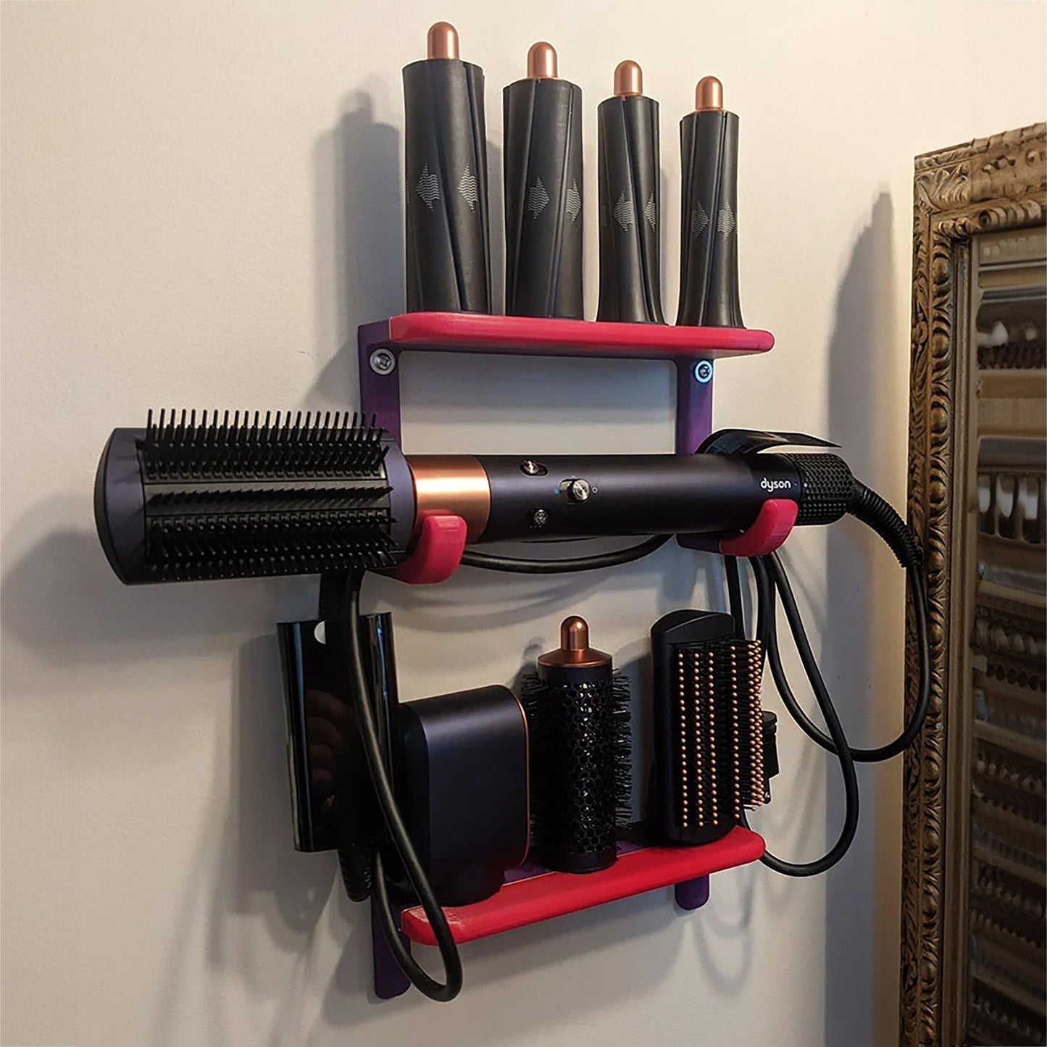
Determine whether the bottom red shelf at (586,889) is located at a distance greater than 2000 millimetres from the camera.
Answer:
No.
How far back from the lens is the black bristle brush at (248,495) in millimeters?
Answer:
Its depth is about 706 millimetres.
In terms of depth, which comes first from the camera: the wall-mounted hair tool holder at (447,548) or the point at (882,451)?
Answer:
The wall-mounted hair tool holder at (447,548) is closer.
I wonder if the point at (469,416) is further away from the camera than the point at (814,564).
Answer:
No.
